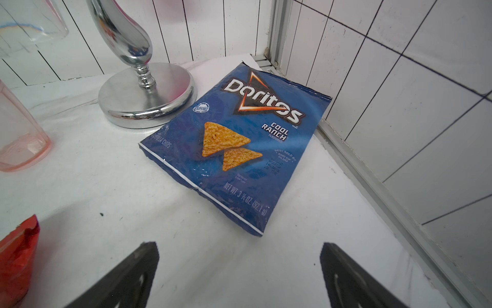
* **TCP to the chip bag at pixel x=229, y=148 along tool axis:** 128 mm
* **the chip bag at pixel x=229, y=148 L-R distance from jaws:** left 16 mm
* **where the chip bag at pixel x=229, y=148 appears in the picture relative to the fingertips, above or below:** above
